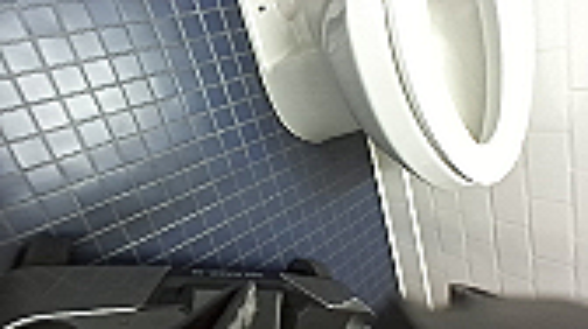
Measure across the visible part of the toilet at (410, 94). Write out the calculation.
Physical size ~ 54.2 cm
Edge pixels: (267, 94), (530, 94)
Apparent size = 530 - 267 = 263 px
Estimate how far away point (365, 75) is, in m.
0.439
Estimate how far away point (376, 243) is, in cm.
107.5
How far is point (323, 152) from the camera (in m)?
0.922
